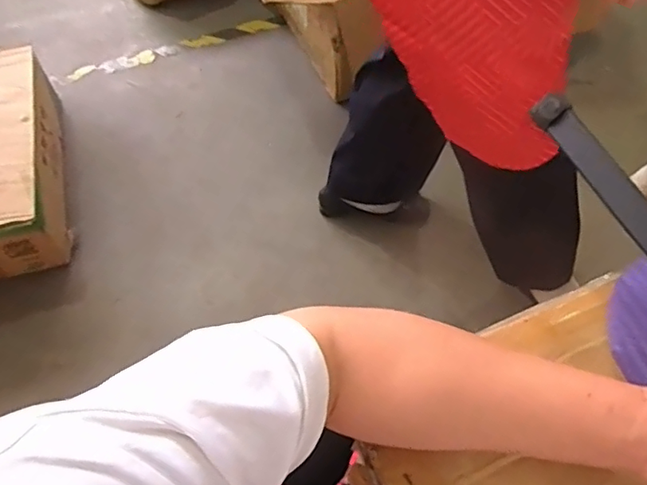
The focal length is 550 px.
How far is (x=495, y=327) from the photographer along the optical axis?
37.5 cm

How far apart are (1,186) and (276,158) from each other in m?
0.545

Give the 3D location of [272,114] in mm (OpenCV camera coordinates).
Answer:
(-119, -305, 1313)

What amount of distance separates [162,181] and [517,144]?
2.984 feet

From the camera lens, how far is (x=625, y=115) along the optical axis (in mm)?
1349

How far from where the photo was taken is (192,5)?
1699 mm

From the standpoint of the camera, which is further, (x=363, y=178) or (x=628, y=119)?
(x=628, y=119)

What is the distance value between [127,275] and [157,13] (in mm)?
915

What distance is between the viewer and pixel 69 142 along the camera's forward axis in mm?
1412

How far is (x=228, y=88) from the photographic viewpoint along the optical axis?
1404mm

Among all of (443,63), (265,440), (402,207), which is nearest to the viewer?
(265,440)

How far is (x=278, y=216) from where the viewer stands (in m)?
1.222

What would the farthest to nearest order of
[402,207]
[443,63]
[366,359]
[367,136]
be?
[402,207] > [367,136] > [443,63] > [366,359]

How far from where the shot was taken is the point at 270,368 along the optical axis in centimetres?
28.0

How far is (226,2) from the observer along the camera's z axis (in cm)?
171.9

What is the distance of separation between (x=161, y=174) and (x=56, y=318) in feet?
1.295

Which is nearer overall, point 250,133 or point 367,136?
point 367,136

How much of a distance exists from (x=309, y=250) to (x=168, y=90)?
61.5 centimetres

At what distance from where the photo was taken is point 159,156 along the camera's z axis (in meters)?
1.361

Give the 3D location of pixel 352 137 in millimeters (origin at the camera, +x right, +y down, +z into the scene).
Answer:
(57, -197, 1026)

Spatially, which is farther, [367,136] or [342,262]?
[342,262]

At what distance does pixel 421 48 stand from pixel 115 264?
0.852 m

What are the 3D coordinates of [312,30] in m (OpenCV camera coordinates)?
(-0.023, -0.518, 1.347)
